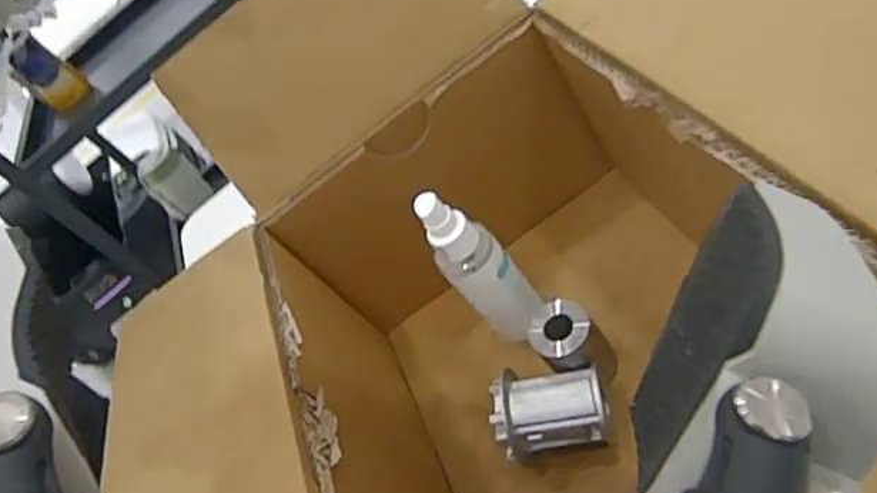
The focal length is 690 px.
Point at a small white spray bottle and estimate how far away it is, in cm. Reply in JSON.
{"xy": [467, 252], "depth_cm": 41.4}
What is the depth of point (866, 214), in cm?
23.7
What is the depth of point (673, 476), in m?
0.080
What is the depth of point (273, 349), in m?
0.362
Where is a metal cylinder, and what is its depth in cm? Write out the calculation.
Position in the image: (562, 335)
Edges: (542, 309), (606, 387)
Apparent span = √((606 - 542)² + (387 - 309)²) = 101 px
Physical span ≈ 5.6 cm
Distance = focal length · physical span / apparent span = 690 · 5.6 / 101 = 38.3 cm
